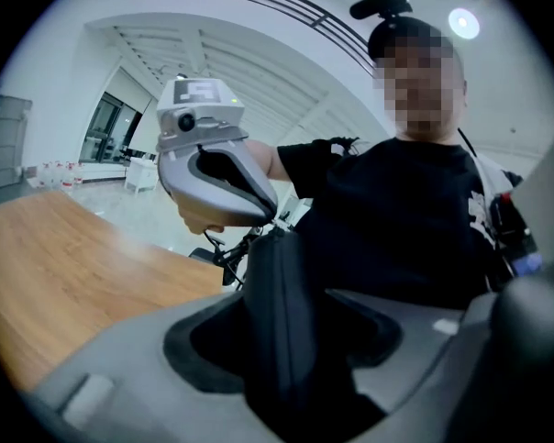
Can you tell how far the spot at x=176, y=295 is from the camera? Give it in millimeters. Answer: Roughly 330 millimeters
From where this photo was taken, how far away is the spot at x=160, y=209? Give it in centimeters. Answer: Roughly 267.8 centimeters
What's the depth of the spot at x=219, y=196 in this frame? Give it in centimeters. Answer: Roughly 9.2 centimeters
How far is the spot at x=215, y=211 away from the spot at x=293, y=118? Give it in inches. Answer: Roughly 106.6 inches
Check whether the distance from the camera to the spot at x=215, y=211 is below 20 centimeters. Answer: Yes
